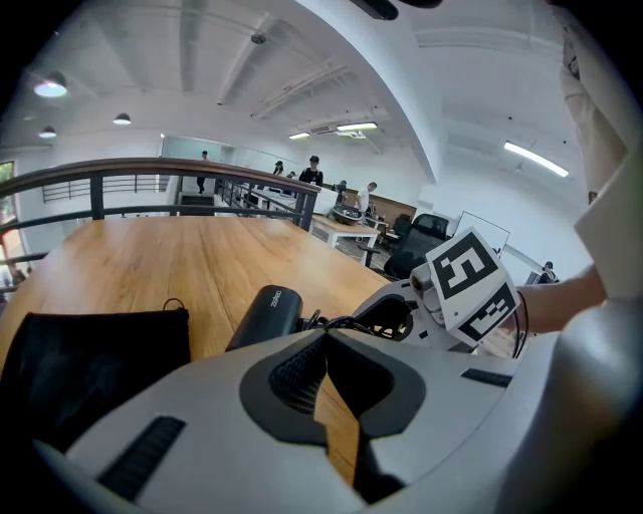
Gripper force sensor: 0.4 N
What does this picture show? It shows a wide-angle view from a gripper over a wooden table in a large white room, with people and desks in the background.
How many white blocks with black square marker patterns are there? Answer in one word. One
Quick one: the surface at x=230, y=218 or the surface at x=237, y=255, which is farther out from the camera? the surface at x=230, y=218
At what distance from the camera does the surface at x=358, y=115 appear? 301.4 cm
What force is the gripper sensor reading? 0.4 N
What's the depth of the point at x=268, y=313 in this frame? 15.2 cm
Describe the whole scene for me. A gripper with dark jaws is held over a light-brown wooden table, with a black pouch and a dark cylindrical object nearby. A white block with black square marker patterns is on the right, next to someone's arm. Behind a railing is a bright, white-walled room with several people, desks and office chairs.
